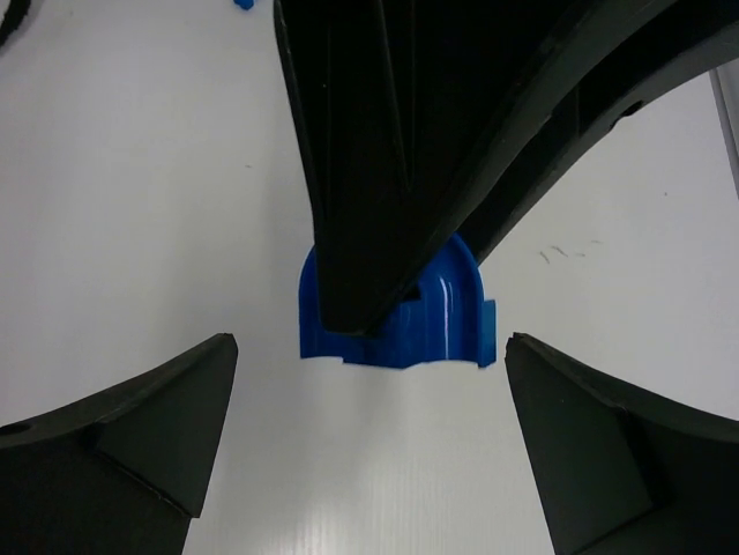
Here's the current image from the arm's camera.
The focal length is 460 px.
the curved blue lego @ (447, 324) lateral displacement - 0.019 m right.
